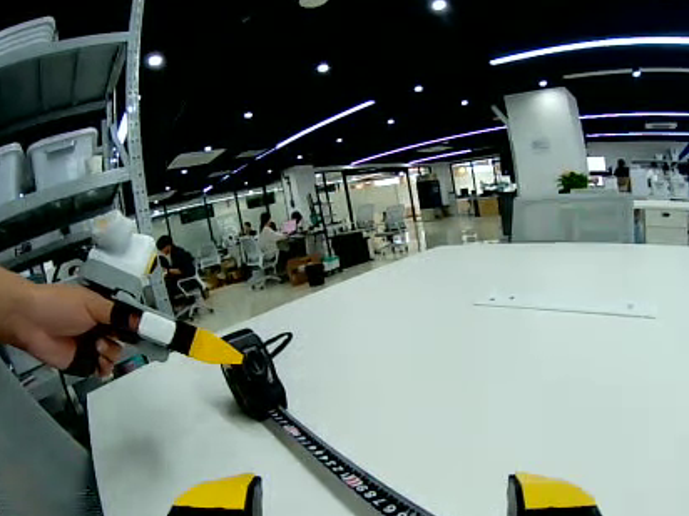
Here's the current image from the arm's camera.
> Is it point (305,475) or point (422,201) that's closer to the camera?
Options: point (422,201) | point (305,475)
point (305,475)
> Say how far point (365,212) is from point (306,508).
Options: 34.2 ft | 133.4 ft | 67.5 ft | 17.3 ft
17.3 ft
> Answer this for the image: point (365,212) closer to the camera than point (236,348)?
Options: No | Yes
No
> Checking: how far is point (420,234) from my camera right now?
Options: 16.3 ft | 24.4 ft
16.3 ft
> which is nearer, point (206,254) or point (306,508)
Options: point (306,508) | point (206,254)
point (306,508)
